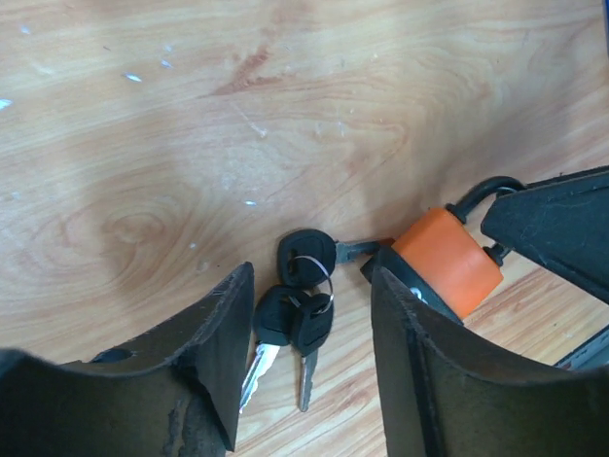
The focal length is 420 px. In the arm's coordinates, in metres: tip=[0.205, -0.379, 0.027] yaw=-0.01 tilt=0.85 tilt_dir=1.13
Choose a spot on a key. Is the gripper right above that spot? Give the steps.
Key: pixel (273, 318)
Going straight down, the gripper lands at: (301, 270)
Gap right in the picture ≈ -0.011 m
Gap up in the picture ≈ -0.018 m
Picture right, in the arm's axes = (cos(yaw), sin(yaw)) = (cos(-0.01), sin(-0.01)) = (1.000, -0.010)
Picture up, in the arm's axes = (-sin(yaw), cos(yaw)) = (0.010, 1.000)
Move = gap right · picture right + gap up · picture up = -0.011 · (1.000, -0.010) + (-0.018) · (0.010, 1.000) = (-0.011, -0.018) m
Goal = tip + move = (0.205, -0.379) + (-0.011, -0.018) = (0.194, -0.397) m
Distance to move = √((-0.011)² + (-0.018)²) = 0.021 m
Lined up (within 0.02 m)? 0.021 ≥ 0.02, so no
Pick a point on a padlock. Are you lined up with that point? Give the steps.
Padlock: pixel (437, 260)
Going straight down, the gripper lands at: (301, 270)
Gap right in the picture ≈ 0.049 m
Gap up in the picture ≈ 0.003 m
Picture right, in the arm's axes = (cos(yaw), sin(yaw)) = (cos(-0.01), sin(-0.01)) = (1.000, -0.010)
Picture up, in the arm's axes = (-sin(yaw), cos(yaw)) = (0.010, 1.000)
Move = gap right · picture right + gap up · picture up = 0.049 · (1.000, -0.010) + 0.003 · (0.010, 1.000) = (0.049, 0.003) m
Goal = tip + move = (0.205, -0.379) + (0.049, 0.003) = (0.254, -0.376) m
Distance to move = √(0.049² + 0.003²) = 0.049 m
Lined up (within 0.02 m)? 0.049 ≥ 0.02, so no
